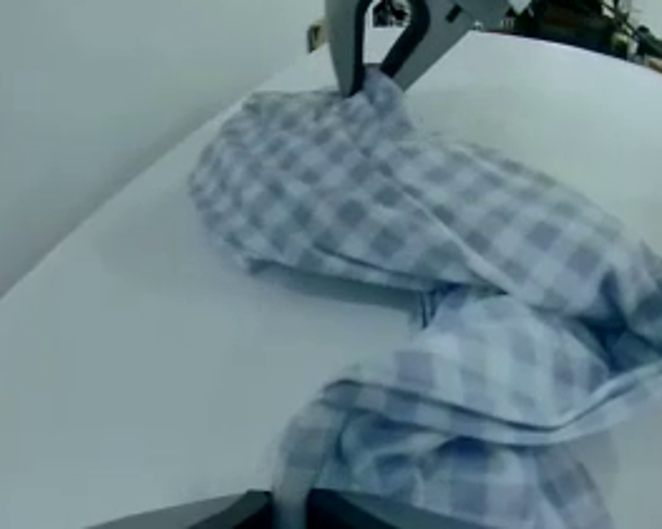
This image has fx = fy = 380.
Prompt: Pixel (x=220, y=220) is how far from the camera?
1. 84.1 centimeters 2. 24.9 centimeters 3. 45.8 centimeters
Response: 2

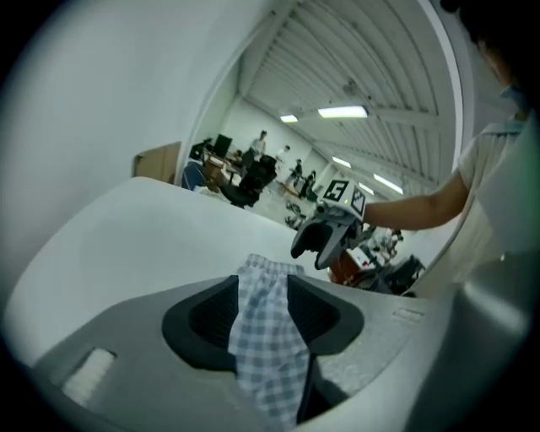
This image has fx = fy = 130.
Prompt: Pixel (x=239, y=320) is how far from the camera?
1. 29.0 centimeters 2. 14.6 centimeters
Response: 2

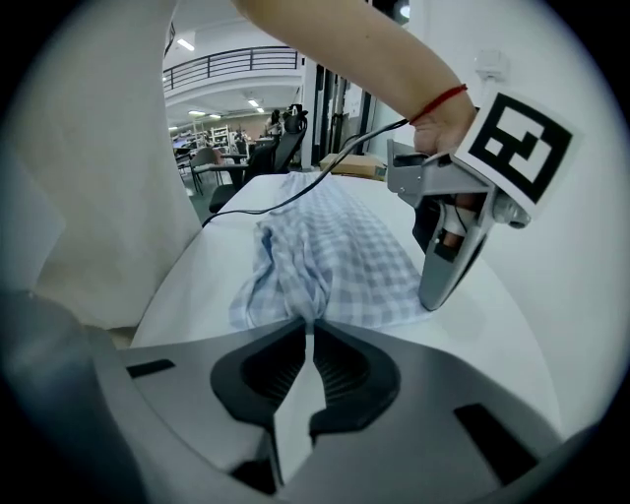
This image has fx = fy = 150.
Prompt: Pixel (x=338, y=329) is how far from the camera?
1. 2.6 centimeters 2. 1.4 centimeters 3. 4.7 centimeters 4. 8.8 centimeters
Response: 4

